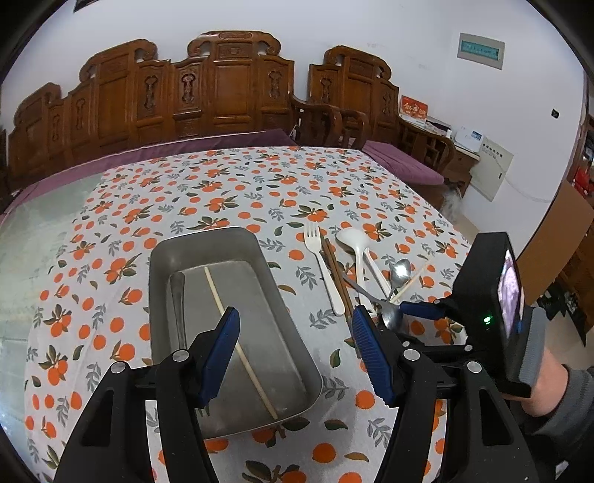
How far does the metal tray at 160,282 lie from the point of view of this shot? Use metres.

0.227m

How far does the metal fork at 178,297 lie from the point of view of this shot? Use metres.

0.239m

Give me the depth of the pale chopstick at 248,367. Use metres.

0.197m

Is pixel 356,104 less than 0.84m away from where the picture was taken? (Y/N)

N

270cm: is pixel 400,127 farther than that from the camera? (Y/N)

N

